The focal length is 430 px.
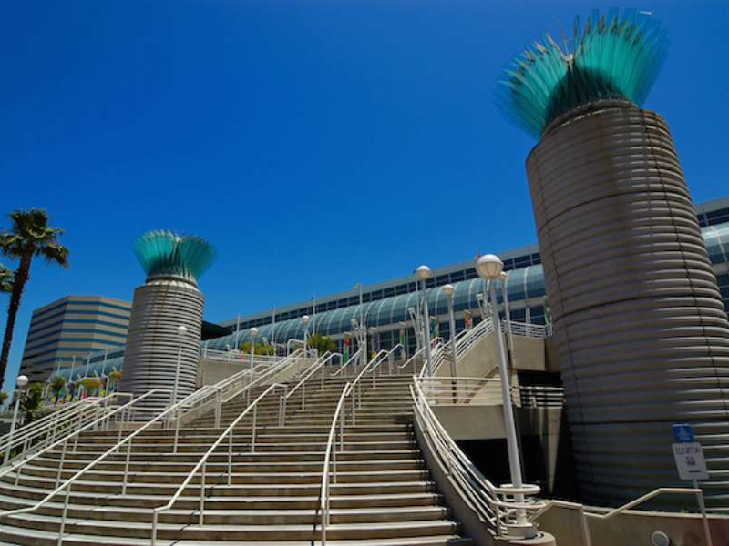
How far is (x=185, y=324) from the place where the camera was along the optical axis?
2105cm

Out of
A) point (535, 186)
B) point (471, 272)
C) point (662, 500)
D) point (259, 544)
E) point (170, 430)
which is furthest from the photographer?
point (471, 272)

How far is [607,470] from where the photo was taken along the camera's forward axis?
922cm

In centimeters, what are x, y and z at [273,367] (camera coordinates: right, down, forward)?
(-360, 375, 1684)

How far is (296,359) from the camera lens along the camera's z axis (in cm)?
1879

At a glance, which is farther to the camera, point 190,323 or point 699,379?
point 190,323

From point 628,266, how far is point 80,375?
90640 millimetres

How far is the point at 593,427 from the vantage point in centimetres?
970

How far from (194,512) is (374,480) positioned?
293 centimetres

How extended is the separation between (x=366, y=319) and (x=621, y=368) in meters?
43.3

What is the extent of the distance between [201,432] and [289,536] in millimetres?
4764

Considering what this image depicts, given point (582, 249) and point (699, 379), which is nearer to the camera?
point (699, 379)

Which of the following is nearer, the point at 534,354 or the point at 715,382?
the point at 715,382

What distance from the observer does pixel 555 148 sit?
442 inches

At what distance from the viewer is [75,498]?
7.18 metres

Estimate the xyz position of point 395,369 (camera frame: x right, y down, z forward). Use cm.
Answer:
(121, 378, 1660)

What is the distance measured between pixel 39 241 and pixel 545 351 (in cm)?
2325

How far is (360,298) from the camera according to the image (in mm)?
59215

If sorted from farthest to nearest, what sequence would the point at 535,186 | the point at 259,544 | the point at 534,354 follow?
the point at 534,354 → the point at 535,186 → the point at 259,544

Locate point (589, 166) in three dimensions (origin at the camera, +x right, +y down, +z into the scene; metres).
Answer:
(5.48, -2.61, 10.54)

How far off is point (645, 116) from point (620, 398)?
6.87 meters

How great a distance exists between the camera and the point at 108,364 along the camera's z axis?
76.4 meters

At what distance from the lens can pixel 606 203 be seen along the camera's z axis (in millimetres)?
10158
